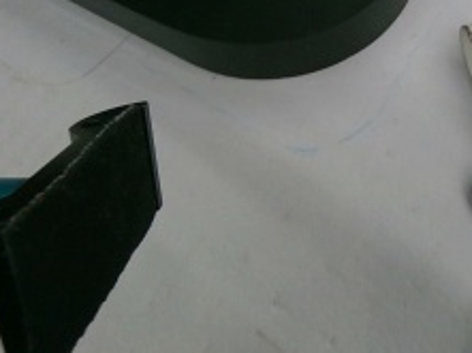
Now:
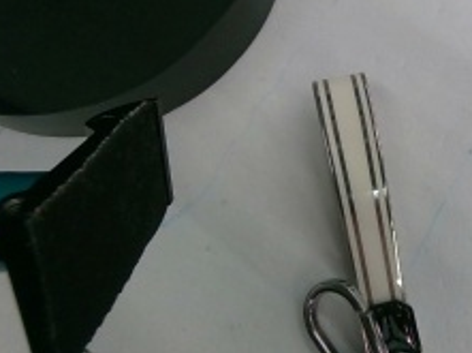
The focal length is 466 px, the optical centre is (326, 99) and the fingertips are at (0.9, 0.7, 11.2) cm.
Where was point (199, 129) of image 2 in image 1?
[368, 72]
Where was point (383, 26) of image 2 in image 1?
out of view
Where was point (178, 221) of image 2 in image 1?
[361, 134]
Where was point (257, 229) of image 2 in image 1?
[424, 137]
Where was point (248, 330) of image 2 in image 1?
[427, 209]
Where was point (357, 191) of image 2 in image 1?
out of view
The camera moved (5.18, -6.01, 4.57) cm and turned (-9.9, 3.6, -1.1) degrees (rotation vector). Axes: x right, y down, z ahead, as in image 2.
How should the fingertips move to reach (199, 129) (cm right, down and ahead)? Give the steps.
Same point in image 1: (368, 72)
Lens distortion: small
With the camera's turn undone = (368, 72) rotated by (9.9, -3.6, 1.1) degrees = (341, -10)
Disparity in x = 341 - 199 = 142 px
Pixels from centre = 341 - 326 = 15 px
Depth = (focal length * move right - pixels from centre * move ahead) / disparity = (466 * 5.18 - 15 * 4.57) / 142 = (2413.88 - 68.55) / 142 = 2345.33 / 142 = 16.5 cm
Right of the camera = (x - centre x) * depth / focal length = (199 - 326) * 16.5 / 466 = -4.5 cm
Down from the camera = (y - centre y) * depth / focal length = (129 - 99) * 16.5 / 466 = 1.1 cm
From the fingertips = (right, down, depth) - fingertips = (-4.5, 1.1, 16.5) - (0.9, 0.7, 11.2) = (-5.4, 0.4, 5.3) cm
Between the fingers? no
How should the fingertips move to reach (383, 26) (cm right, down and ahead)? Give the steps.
Same point in image 1: out of view, so can't triangulate
Depth ≈ 17.6 cm
Right of the camera = (x - centre x) * depth / focal length = (383 - 326) * 17.6 / 466 = 2.2 cm
Down from the camera = (y - centre y) * depth / focal length = (26 - 99) * 17.6 / 466 = -2.8 cm
From the fingertips = (right, down, depth) - fingertips = (2.2, -2.8, 17.6) - (0.9, 0.7, 11.2) = (1.3, -3.5, 6.4) cm
Between the fingers? no
